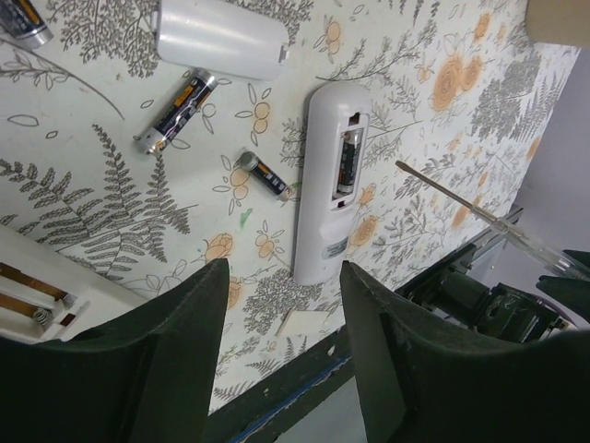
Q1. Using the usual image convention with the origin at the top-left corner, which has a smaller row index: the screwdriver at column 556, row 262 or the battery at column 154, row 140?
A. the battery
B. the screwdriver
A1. A. the battery

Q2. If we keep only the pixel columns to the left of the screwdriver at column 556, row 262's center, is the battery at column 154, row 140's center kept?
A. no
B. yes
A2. B. yes

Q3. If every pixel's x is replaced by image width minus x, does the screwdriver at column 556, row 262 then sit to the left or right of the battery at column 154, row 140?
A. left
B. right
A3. A. left

